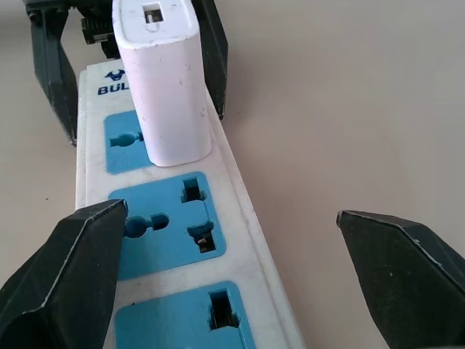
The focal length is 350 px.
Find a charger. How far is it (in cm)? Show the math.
Pixel: (165, 73)
Edge pixels: (129, 82), (202, 67)
Apparent size = sqrt((202 - 129)^2 + (82 - 67)^2) = 75 px
Real size ≈ 2.3 cm
Distance from the camera = focal length * real size / apparent size = 350 * 2.3 / 75 = 10.7 cm
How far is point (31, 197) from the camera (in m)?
0.17
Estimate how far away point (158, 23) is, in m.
0.10
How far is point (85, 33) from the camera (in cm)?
20.0
